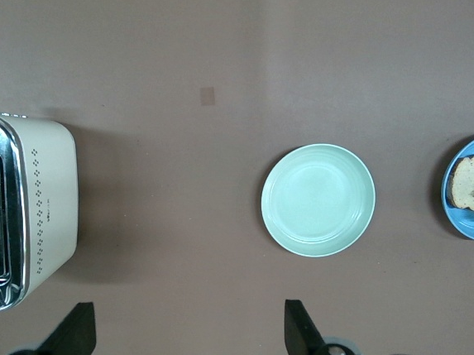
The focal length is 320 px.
(1) teleop here, will the pale green plate at column 318, row 191 fit between the pads at 0.08 meters open?
Solution: No.
(2) Guess how far the pale green plate at column 318, row 191 is from the lens. In m, please. Digits only.
Solution: 0.563
(3) How far would I have to move to get from the blue plate at column 462, row 217 to the toaster at column 11, row 195 in a straight line (m)? Digits only.
Solution: 0.717
(4) From this vantage point, how far off is the toaster (m)? Digits only.
Solution: 0.375
